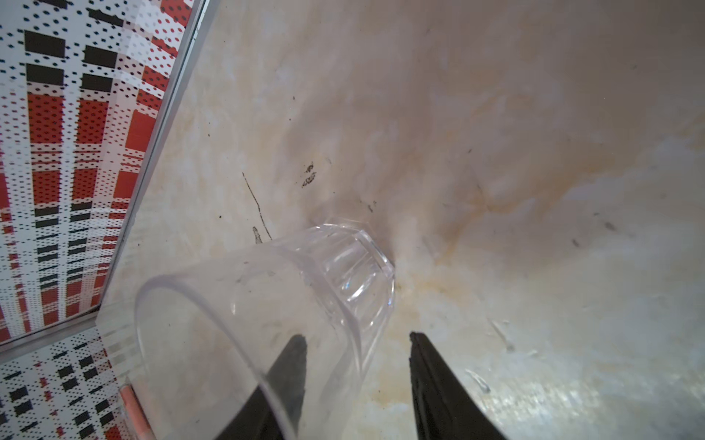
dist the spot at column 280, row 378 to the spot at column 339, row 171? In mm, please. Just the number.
105

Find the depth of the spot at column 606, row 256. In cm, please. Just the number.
9

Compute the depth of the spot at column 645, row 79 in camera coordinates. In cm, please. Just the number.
8

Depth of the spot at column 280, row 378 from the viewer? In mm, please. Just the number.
72

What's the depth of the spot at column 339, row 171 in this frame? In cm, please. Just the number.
15

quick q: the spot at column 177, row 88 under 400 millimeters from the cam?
yes

